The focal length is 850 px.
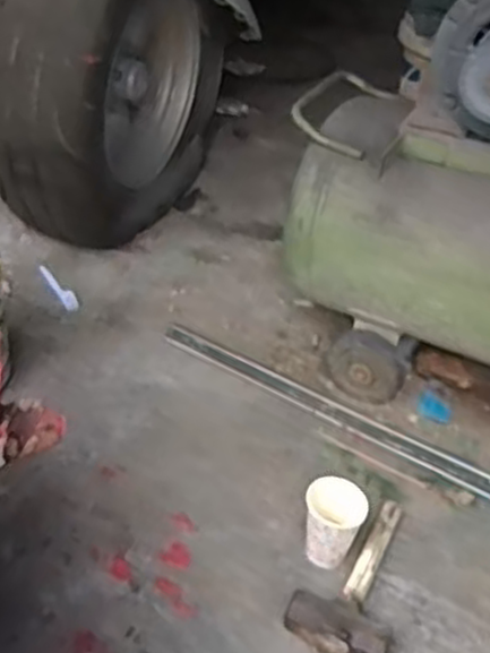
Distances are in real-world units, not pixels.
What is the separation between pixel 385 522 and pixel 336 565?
0.09 m

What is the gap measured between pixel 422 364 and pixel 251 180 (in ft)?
2.17

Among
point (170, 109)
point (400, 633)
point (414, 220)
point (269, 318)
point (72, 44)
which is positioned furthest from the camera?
point (170, 109)

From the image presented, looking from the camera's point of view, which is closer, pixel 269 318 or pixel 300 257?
pixel 300 257

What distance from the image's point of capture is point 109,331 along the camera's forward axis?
138.0 cm

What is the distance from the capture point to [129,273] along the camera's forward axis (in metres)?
1.50

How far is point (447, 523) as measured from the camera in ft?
3.71

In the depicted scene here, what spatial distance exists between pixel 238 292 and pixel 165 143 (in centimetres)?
41.8

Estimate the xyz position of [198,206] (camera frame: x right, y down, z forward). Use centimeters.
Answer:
(-9.3, -24.1, 168.7)

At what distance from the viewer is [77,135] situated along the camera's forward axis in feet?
4.35

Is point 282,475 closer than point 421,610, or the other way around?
point 421,610

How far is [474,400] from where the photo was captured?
51.80 inches

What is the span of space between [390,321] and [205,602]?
46.9 centimetres

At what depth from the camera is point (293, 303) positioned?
1.48 m

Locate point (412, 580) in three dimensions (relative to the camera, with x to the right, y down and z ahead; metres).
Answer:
(0.197, 0.297, 1.061)

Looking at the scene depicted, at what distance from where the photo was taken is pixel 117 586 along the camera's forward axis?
40.29 inches

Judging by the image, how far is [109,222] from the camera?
147.5cm

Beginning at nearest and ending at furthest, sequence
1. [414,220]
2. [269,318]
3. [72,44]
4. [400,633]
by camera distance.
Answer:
[400,633] < [414,220] < [72,44] < [269,318]

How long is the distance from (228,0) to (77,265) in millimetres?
546

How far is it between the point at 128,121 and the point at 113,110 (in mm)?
61

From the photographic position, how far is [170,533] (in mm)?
1086

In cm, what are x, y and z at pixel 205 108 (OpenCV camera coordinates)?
(-8.4, -46.6, 177.2)
